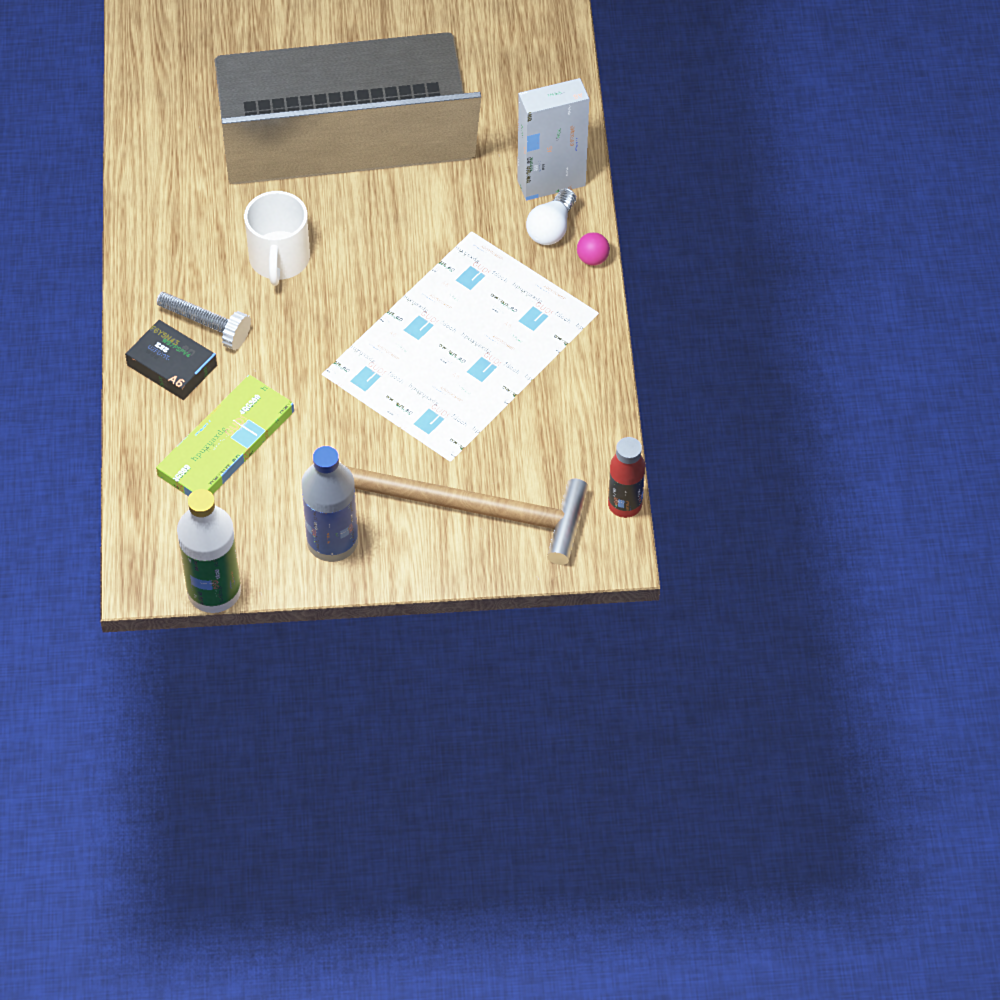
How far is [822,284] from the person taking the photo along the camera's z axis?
4.800 metres

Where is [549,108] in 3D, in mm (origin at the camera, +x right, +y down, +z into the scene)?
(63, -496, 3707)

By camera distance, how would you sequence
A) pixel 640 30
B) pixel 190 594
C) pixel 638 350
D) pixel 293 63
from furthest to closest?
pixel 640 30 > pixel 638 350 > pixel 293 63 > pixel 190 594

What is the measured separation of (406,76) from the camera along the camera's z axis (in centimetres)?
395.0

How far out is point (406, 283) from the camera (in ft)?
12.366

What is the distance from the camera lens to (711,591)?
4.470 meters

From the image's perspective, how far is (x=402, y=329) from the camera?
12.230ft

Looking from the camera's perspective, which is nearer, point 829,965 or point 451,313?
point 451,313

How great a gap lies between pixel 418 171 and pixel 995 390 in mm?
1238

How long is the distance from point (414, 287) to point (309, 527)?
0.428 meters

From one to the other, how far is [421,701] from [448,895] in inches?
12.66

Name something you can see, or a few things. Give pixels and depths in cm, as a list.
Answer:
- box (171, 359): 366.7 cm

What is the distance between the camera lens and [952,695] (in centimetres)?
437.0

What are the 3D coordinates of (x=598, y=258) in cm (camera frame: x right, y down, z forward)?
(12.7, -31.0, 375.9)

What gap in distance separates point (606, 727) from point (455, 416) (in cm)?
84.2

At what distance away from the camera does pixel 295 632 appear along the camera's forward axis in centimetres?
442.7

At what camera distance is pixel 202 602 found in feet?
11.404

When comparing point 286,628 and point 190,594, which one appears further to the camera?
point 286,628
